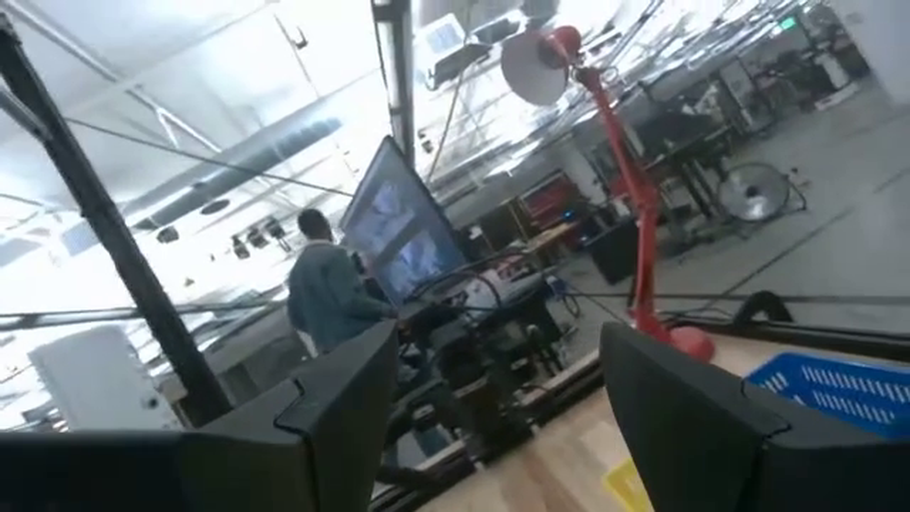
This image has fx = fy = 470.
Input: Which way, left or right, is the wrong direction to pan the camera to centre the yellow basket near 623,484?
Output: Left.
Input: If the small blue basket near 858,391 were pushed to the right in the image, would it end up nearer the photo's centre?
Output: No.
